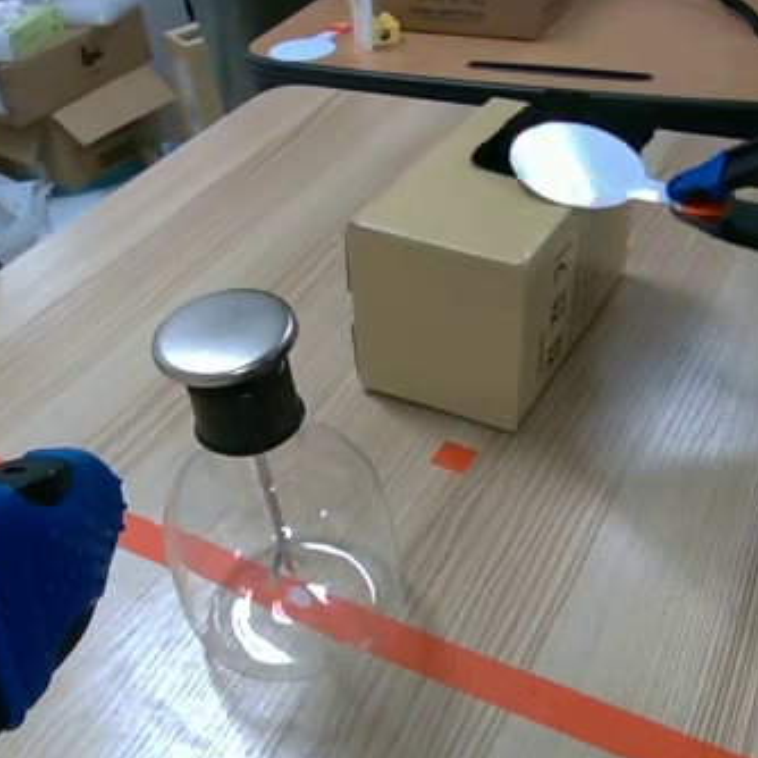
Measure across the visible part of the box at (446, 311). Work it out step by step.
Physical size ≈ 14.0 cm
Opposite edges: (371, 388), (550, 205)
Size in the image = sqrt((550 - 371)^2 + (388 - 205)^2) = 256 px
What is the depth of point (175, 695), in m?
0.377
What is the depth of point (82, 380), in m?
0.545
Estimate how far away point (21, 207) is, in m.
2.114
